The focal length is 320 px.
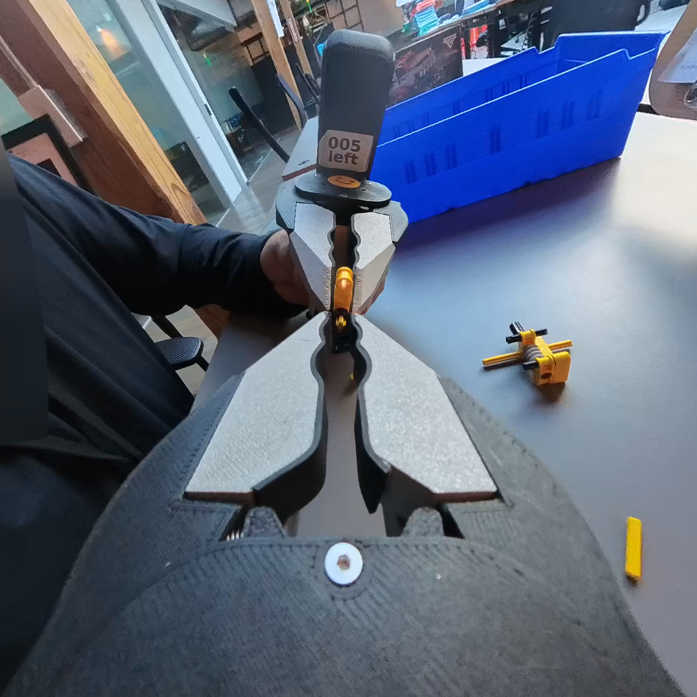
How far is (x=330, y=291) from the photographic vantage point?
156mm

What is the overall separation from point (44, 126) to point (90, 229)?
0.58 m

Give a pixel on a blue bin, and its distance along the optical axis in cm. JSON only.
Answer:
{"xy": [516, 132], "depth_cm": 33.9}

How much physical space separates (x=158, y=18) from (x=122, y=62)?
2.483ft

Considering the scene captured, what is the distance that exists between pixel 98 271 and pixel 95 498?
23.3cm

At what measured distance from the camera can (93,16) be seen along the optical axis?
2996 millimetres

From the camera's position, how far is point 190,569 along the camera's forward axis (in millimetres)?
49

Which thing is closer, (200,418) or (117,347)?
(200,418)

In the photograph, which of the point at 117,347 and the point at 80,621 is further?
the point at 117,347

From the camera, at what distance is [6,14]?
65.6cm

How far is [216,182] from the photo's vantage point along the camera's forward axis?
4134mm

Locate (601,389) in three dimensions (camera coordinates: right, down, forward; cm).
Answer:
(14.7, 2.4, 18.7)

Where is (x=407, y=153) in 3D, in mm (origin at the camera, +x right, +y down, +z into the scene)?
(65, -218, 352)

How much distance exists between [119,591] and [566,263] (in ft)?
1.09

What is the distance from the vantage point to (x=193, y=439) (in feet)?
0.24

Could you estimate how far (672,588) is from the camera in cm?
12.5

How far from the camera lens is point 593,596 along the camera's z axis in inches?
2.01

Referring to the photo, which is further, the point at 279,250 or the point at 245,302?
the point at 245,302
